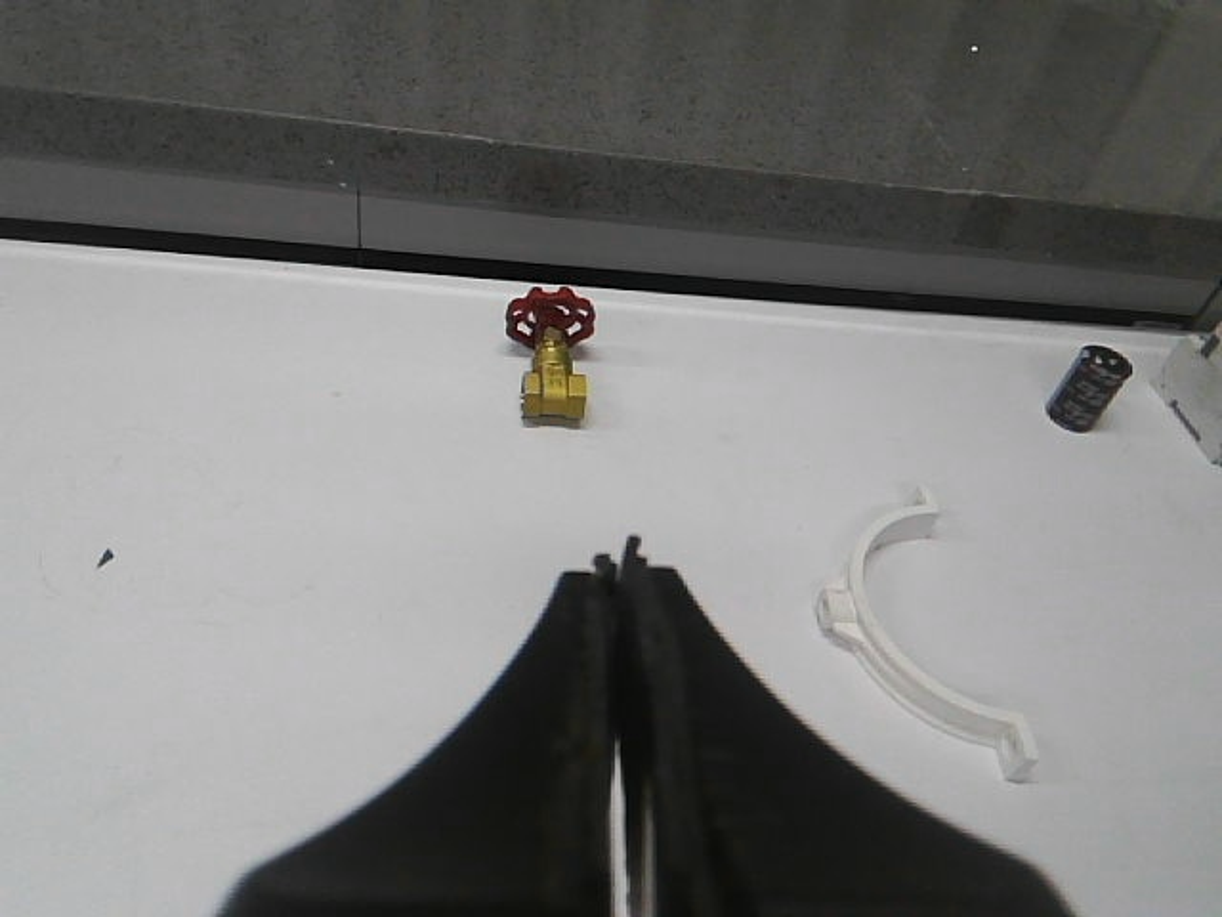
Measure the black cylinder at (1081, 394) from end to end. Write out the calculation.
Real span ~ 5.3 cm
Opposite edges: (1061, 424), (1114, 349)
Span in pixels = sqrt((1114 - 1061)**2 + (424 - 349)**2) = 92 px
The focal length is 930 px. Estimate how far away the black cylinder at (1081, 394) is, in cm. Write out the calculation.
Depth = focal length * real span / span in pixels = 930 * 5.3 / 92 = 53.6 cm
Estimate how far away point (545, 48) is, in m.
0.542
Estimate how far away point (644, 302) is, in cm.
61.2
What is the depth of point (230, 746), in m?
0.355
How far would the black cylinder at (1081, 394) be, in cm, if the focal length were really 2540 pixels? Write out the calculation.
Depth = focal length * real span / span in pixels = 2540 * 5.3 / 92 = 146.3 cm
